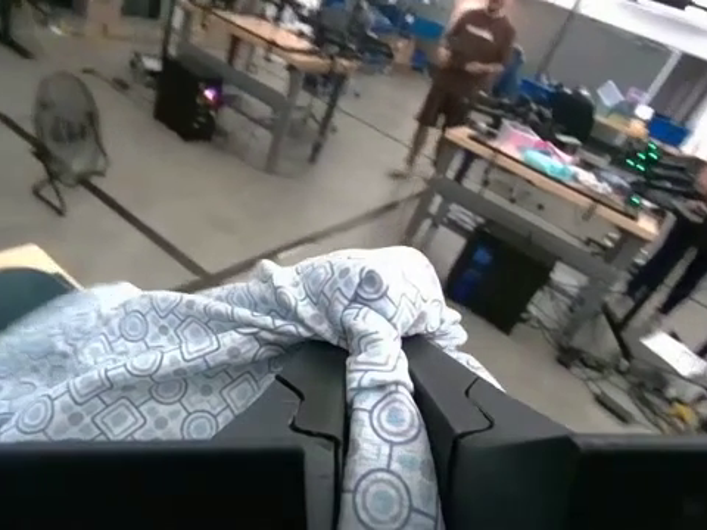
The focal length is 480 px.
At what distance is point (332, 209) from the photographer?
364.9cm

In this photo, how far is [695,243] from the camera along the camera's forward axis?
9.560 feet

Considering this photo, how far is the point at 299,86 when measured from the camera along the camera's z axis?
3.521m

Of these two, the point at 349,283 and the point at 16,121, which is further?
the point at 16,121

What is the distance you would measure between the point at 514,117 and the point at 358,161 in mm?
1761

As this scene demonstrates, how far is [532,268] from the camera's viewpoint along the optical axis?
2815 millimetres

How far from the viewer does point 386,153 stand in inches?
201.97

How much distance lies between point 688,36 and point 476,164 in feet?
6.228

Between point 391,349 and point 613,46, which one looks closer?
point 391,349

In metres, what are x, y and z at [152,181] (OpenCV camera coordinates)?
(-1.344, -0.555, 3.119)

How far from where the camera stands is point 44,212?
2.472 metres

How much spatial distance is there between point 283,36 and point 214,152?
1.064 m

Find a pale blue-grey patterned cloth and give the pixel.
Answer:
(153, 367)

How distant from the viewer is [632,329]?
3286 mm

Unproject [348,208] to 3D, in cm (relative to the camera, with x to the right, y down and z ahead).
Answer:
(-4.6, -44.4, 376.0)

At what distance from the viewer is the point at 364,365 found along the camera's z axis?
0.078 meters

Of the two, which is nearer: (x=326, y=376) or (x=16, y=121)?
(x=326, y=376)

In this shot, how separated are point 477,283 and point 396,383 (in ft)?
9.966
